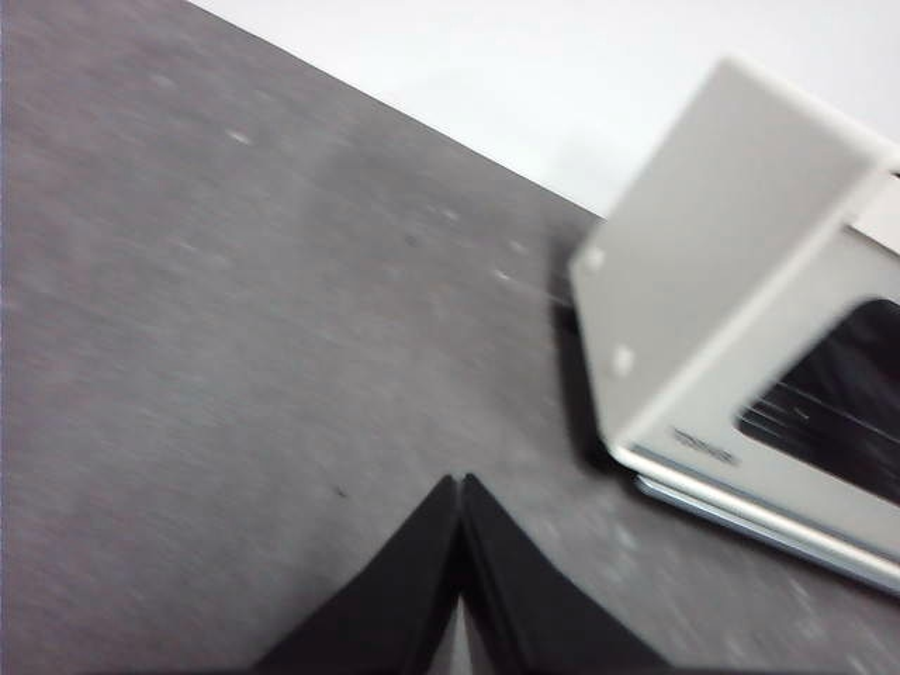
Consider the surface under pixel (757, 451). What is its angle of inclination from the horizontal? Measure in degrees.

89°

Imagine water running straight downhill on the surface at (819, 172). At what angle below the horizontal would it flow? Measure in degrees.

90°

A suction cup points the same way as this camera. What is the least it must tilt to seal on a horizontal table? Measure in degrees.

59°

